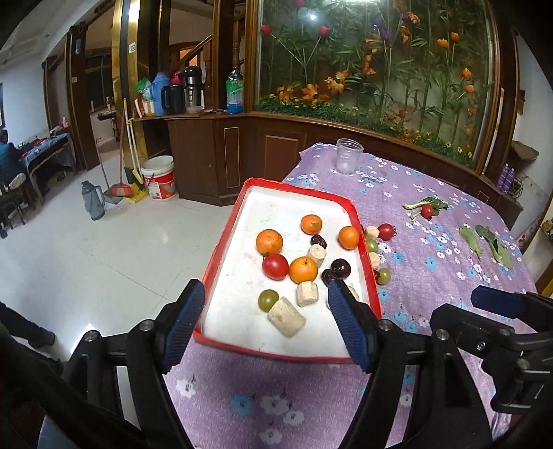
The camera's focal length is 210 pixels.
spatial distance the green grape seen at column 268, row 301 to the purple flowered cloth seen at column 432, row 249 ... 353 millimetres
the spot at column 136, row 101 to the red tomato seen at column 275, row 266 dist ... 1882 millimetres
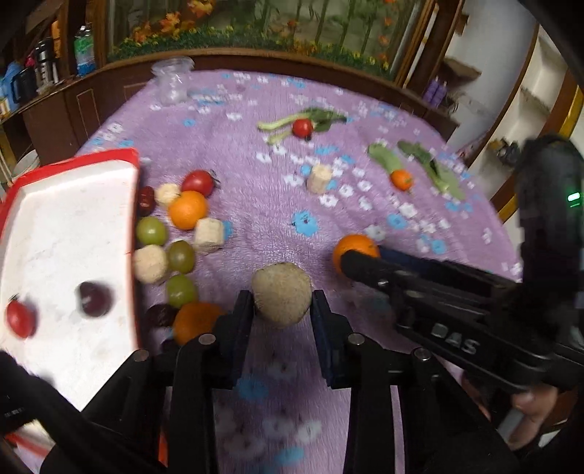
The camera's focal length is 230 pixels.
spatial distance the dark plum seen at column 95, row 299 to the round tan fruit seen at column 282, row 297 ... 135 millimetres
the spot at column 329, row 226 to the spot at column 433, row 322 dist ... 163 millimetres
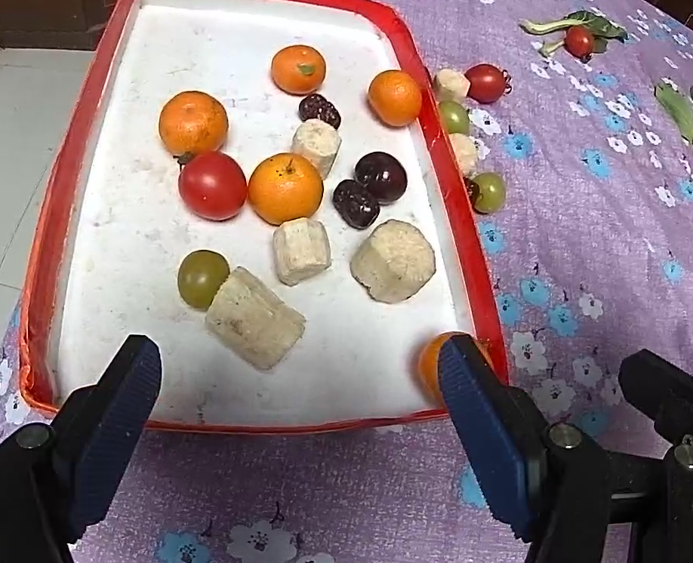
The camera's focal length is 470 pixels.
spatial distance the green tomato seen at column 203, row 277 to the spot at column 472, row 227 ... 136 millimetres
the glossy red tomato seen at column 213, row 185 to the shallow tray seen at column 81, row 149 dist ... 76 millimetres
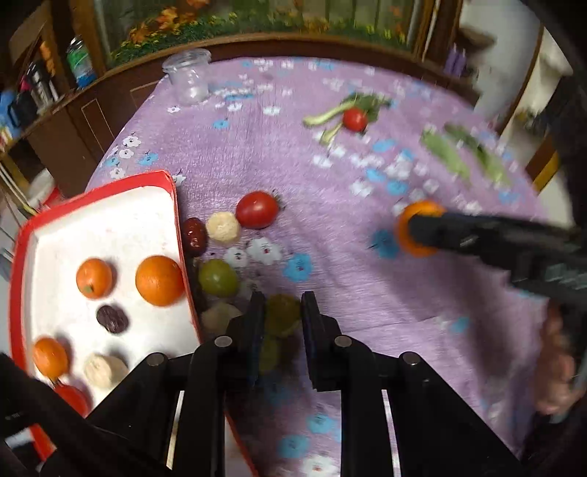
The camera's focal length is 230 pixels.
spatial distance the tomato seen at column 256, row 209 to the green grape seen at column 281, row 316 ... 82 millimetres
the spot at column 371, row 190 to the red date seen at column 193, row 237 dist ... 171 millimetres
